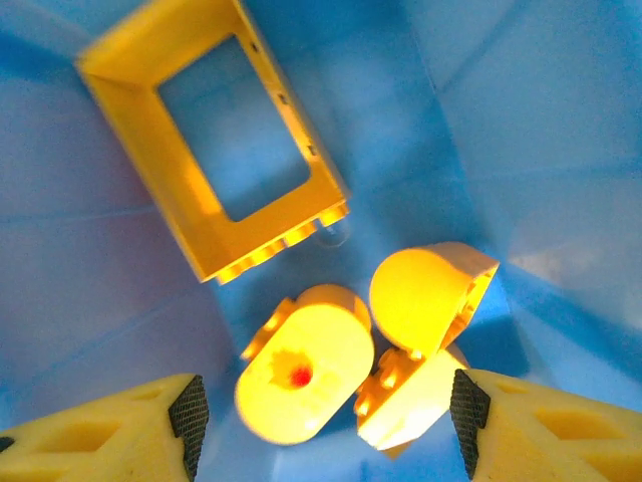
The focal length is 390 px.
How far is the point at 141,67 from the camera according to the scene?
6.21 inches

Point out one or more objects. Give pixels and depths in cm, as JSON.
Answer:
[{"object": "blue container", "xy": [522, 121], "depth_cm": 10.3}]

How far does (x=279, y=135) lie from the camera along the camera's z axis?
174 millimetres

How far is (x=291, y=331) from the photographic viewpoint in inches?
5.89

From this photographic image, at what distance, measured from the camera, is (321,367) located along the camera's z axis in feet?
0.491

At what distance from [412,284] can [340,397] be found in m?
0.055

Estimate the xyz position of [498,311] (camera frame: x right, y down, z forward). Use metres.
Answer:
(0.077, 0.032, 0.173)

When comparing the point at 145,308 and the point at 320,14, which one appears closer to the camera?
the point at 145,308

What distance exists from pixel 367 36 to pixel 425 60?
0.087 feet

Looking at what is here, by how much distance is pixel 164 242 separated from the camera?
153mm

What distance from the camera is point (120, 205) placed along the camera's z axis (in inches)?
5.42

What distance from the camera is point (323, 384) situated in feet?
0.493

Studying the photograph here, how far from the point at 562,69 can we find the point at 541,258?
0.197 feet

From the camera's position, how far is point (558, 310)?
12.2cm

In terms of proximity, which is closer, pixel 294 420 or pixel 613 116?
pixel 613 116

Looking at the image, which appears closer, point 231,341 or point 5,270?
point 5,270

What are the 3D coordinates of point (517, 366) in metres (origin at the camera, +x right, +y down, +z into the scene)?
(0.087, 0.056, 0.175)
